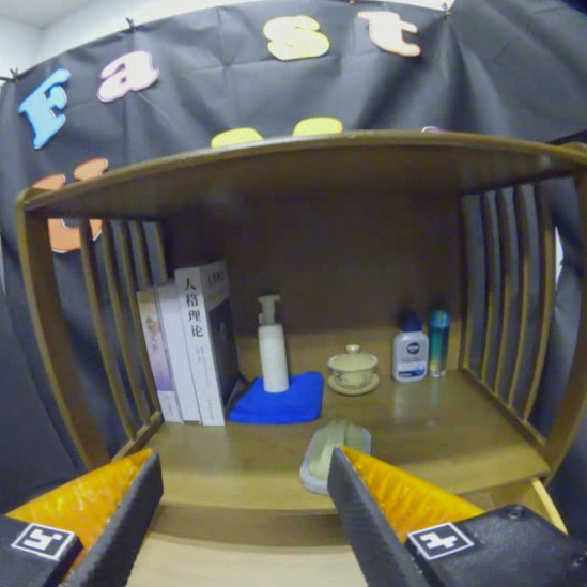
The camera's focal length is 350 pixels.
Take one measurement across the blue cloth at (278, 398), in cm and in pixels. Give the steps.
Physical size ≈ 12.8 cm
Endpoints: (240, 398), (321, 398)
Apparent size = 321 - 240 = 81 px
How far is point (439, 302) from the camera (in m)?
0.551
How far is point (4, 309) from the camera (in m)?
0.949
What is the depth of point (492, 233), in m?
0.393
